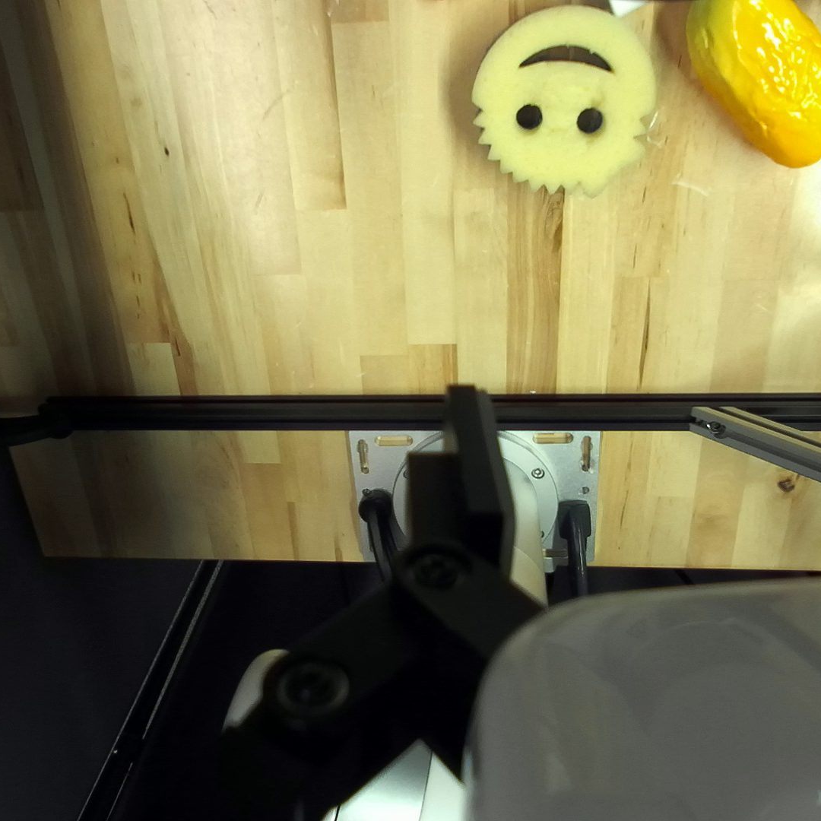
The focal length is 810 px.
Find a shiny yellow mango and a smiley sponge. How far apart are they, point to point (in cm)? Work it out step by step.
Shiny yellow mango: pixel (767, 64), depth: about 42.8 cm
Smiley sponge: pixel (564, 75), depth: about 45.2 cm
Gap in the image plane: about 10.2 cm
Depth gap = 45.2 - 42.8 = 2.4 cm
Total distance = sqrt(gap in the image plane^2 + depth gap^2) = sqrt(10.2^2 + 2.4^2) = 10.5 cm
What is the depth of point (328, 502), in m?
0.653
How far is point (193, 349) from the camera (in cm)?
60.1
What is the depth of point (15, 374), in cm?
62.8
